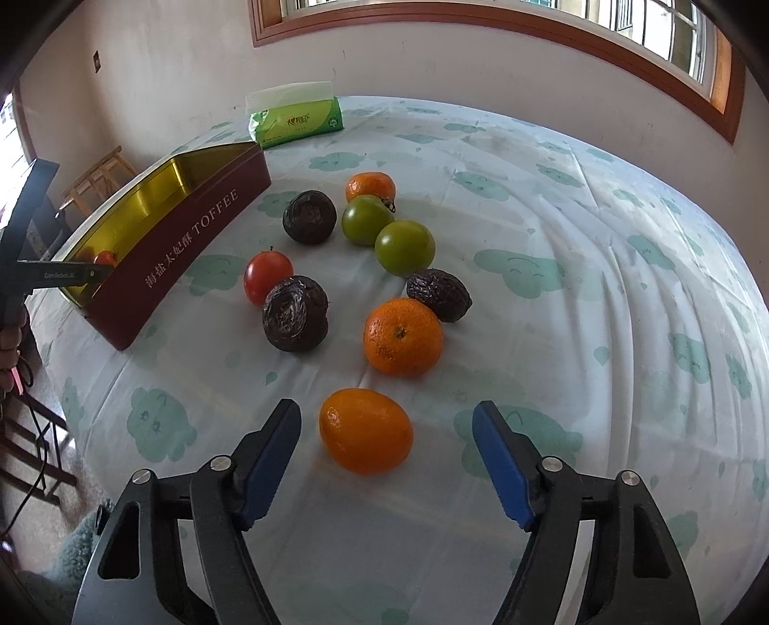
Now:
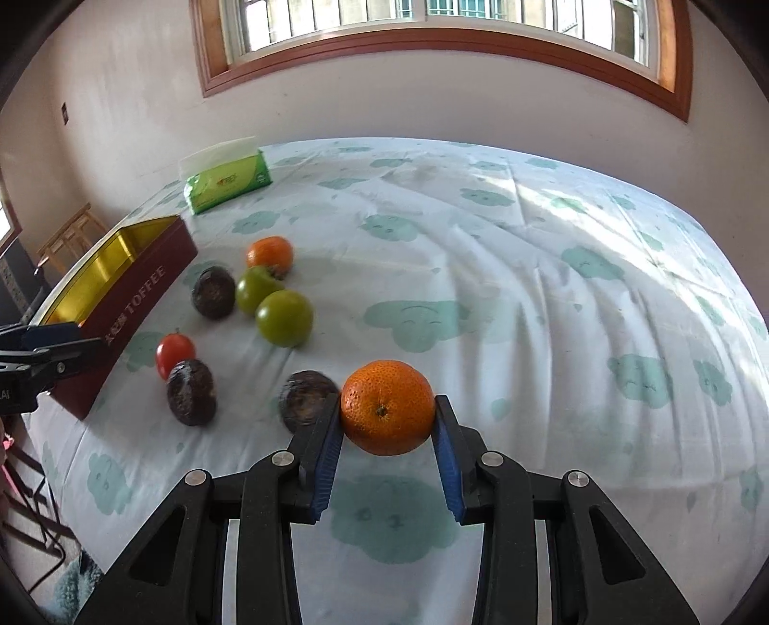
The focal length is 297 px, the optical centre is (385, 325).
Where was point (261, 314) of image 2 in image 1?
[383, 239]
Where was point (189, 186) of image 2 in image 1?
[254, 122]
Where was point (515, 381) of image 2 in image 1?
[606, 335]
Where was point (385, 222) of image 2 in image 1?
[475, 180]
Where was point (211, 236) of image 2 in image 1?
[284, 170]
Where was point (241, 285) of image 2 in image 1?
[350, 211]
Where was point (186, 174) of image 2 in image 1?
[252, 110]
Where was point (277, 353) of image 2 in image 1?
[391, 281]
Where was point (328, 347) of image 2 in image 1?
hidden
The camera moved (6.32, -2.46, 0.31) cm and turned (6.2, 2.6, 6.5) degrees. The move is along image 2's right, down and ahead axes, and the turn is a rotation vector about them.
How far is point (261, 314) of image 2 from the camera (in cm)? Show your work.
Match in image 1: (383, 239)
Lens distortion: too large to triangulate
Depth ≈ 17.0 cm
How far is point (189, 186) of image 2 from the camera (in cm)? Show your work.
Match in image 1: (254, 122)
Lens distortion: too large to triangulate
Depth ≈ 34.3 cm
